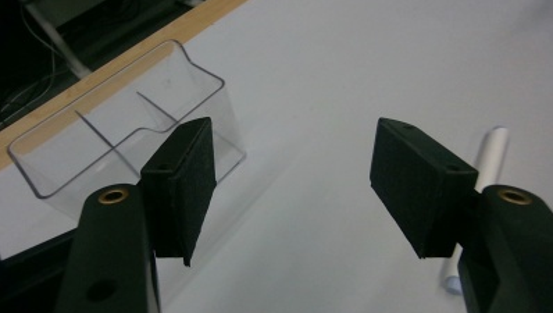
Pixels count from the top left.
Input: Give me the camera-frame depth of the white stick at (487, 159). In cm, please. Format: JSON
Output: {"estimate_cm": 23.3}
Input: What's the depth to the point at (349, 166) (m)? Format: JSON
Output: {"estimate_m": 0.257}
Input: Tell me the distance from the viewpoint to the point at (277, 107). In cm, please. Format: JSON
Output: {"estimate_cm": 30.9}
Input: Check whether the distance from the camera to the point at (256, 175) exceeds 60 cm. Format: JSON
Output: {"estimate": false}
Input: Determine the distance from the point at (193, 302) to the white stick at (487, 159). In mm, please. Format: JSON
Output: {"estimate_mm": 242}
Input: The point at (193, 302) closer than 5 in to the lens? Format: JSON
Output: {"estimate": false}
